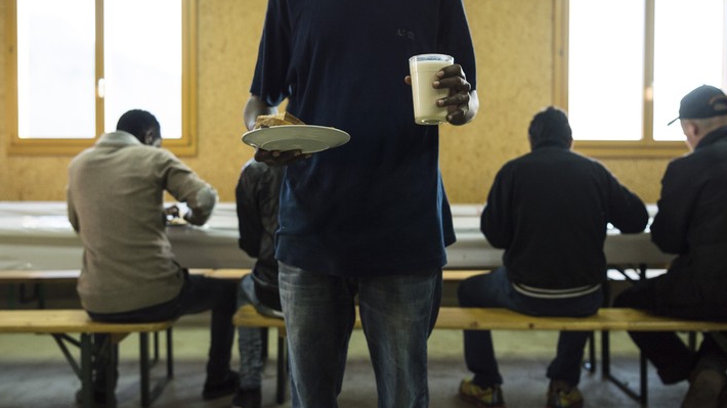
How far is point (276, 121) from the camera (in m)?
1.127
